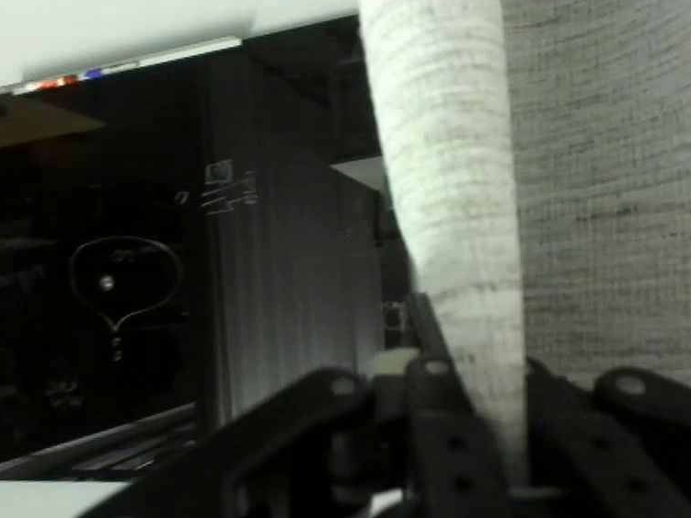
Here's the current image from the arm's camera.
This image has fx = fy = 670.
How far is the point at (219, 381) from where the picture was taken in feet? Roughly is fine.
about 5 ft
How far apart are the point at (300, 44) and the point at (224, 183) in real space, point to point in feet? Roughly is fine.
about 1 ft
Give the depth of the point at (300, 44) relative to the camera. (in feet) Roughly is fine.
about 5 ft
In this picture, how far from the camera is the point at (224, 183) in feet? Roughly is fine.
about 5 ft
How far apart, point to point, are the point at (552, 381) and the point at (96, 442) in feet? Roughly is fine.
about 5 ft
Depth of the point at (39, 490) from the viewer in feet? Roughly is fine.
about 5 ft
how far apart the point at (468, 282) and the point at (219, 381)
(in feet) Roughly is fine.
about 4 ft
the point at (468, 282) or the point at (96, 442) nearer to camera
the point at (468, 282)
